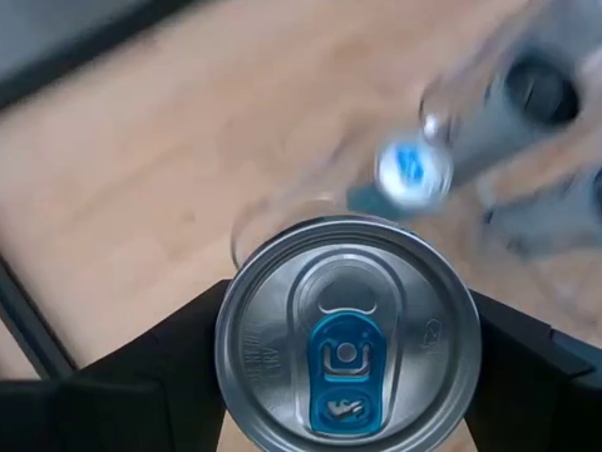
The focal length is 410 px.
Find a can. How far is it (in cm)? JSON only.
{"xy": [348, 327], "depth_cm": 7.7}
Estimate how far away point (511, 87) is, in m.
0.258
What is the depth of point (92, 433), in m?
0.045
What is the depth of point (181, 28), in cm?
40.3
